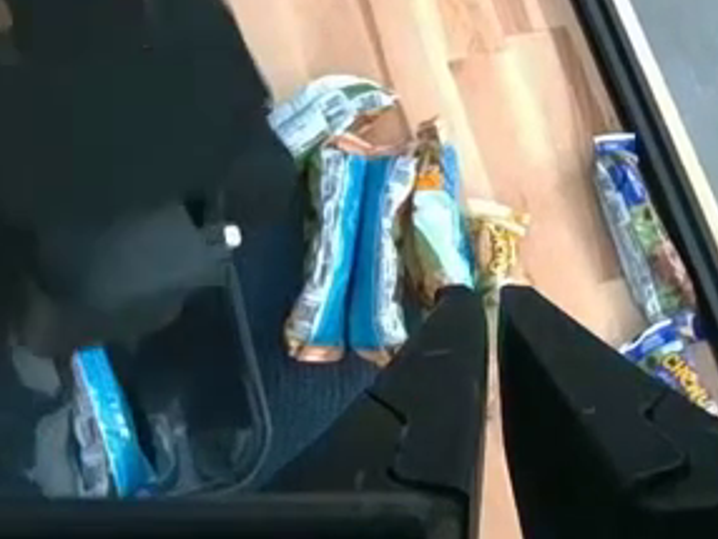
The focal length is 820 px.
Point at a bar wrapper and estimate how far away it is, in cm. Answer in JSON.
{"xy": [315, 329], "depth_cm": 42.9}
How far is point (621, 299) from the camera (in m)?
0.486
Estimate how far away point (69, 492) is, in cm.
38.7
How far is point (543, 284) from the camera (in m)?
0.482
